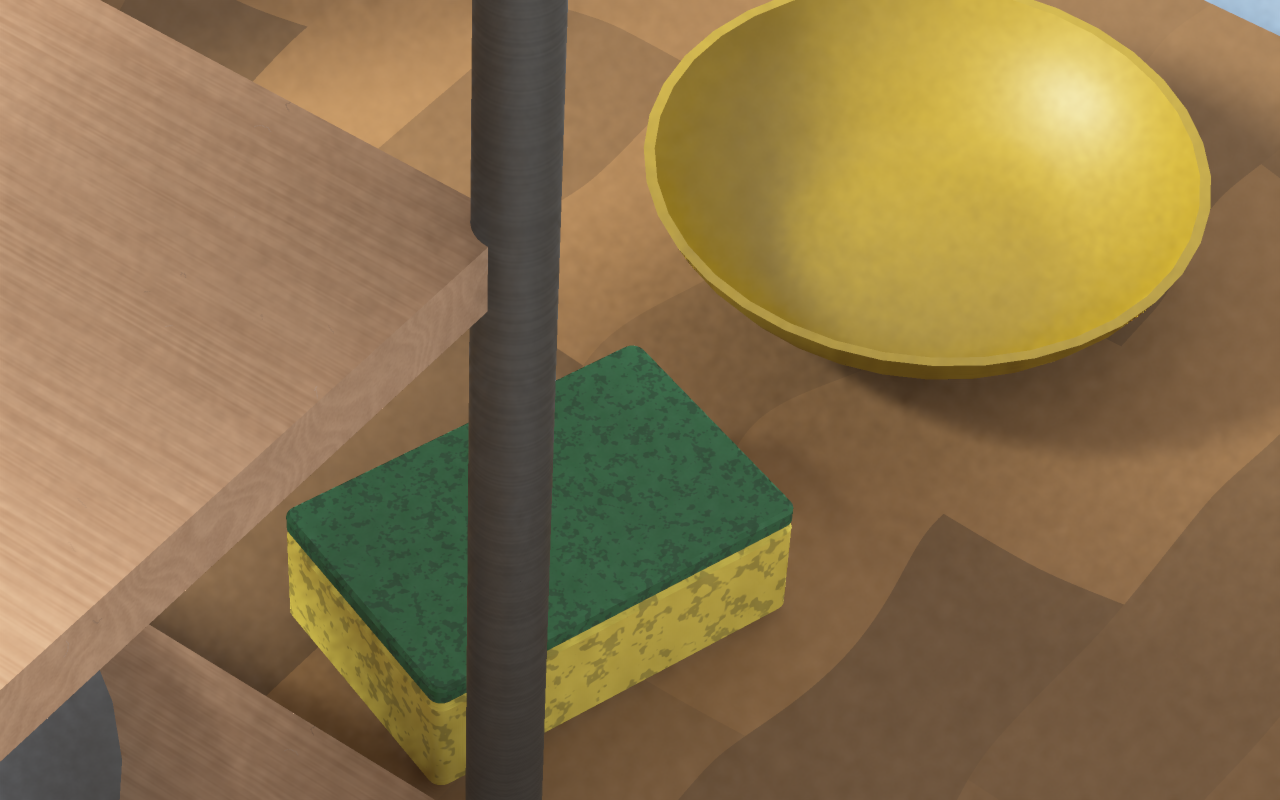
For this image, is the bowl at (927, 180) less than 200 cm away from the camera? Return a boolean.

true

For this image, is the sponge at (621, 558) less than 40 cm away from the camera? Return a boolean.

false

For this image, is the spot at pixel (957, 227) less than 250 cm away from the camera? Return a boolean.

true

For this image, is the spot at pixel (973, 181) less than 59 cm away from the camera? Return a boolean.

false

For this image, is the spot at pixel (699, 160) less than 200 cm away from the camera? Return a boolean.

true

